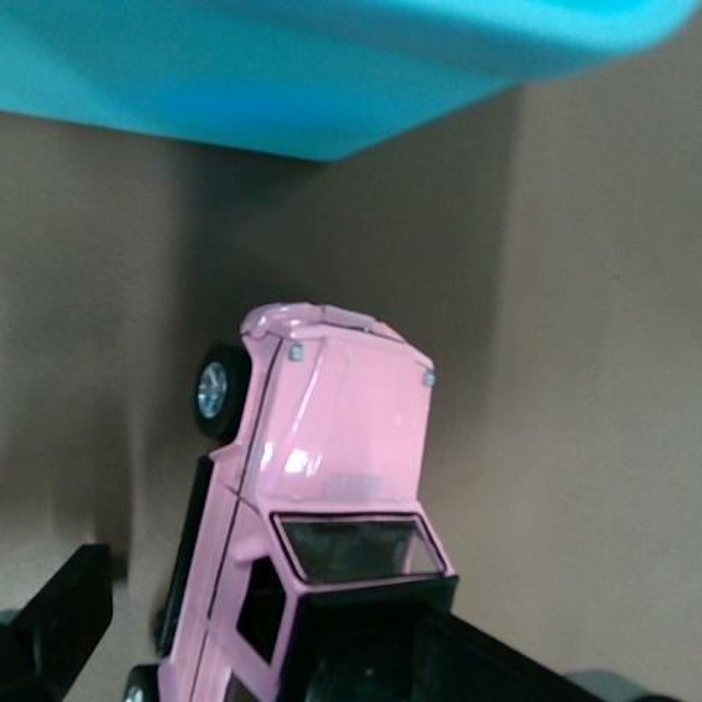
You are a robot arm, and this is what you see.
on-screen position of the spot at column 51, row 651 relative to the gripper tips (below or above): below
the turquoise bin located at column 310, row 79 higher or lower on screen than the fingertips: higher
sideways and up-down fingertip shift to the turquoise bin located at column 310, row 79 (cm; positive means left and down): -0.9, -11.1
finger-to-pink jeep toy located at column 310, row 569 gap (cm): 6.4
